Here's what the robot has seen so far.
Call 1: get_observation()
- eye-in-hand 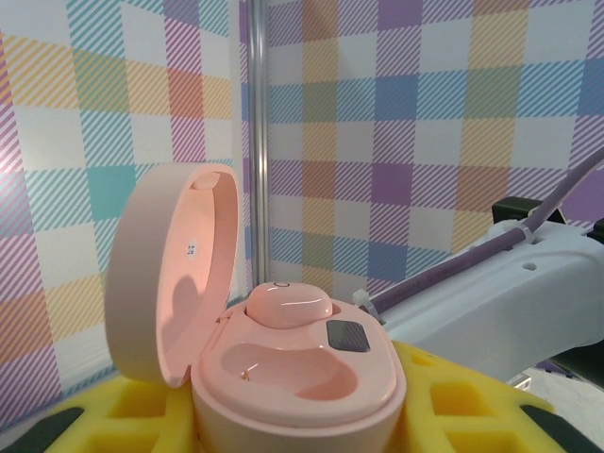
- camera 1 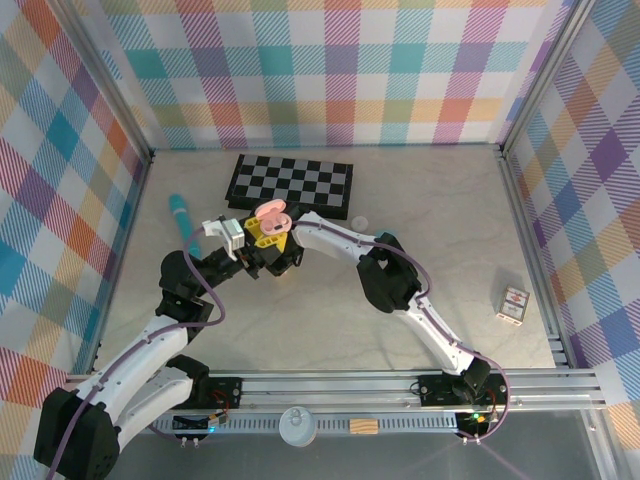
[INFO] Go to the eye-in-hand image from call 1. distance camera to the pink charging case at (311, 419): 5.3 centimeters
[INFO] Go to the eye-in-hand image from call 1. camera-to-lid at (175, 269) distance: 8.2 centimeters
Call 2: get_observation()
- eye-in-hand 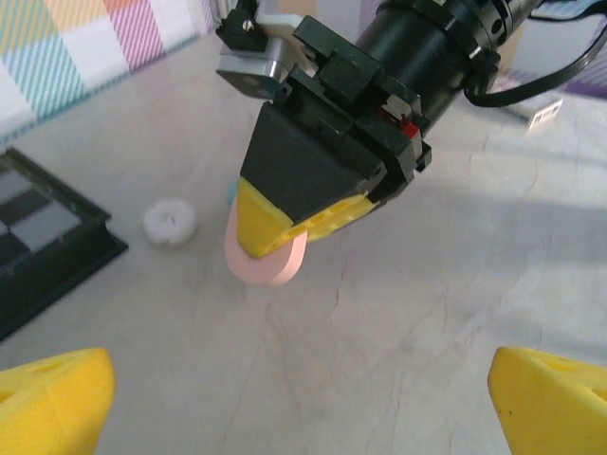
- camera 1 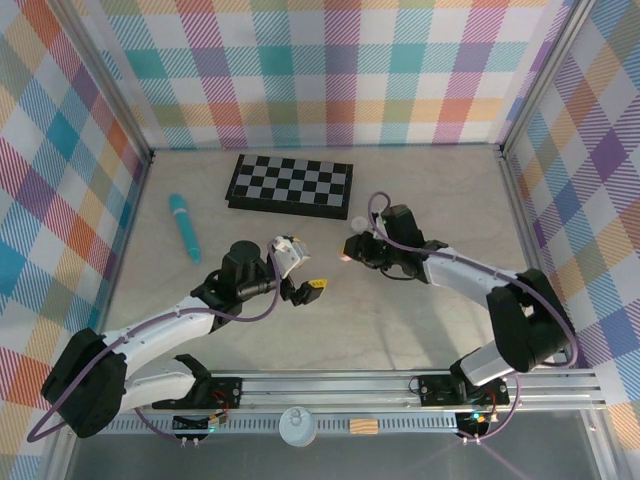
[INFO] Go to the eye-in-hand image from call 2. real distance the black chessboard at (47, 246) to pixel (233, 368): 17.4 centimeters
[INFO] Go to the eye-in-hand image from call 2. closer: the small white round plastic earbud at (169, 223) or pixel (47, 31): the small white round plastic earbud at (169, 223)
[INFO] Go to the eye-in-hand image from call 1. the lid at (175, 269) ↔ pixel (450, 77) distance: 75.8 centimeters
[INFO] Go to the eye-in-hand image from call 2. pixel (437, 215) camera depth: 35.4 centimeters
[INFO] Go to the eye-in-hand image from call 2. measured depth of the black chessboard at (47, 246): 28.7 centimeters
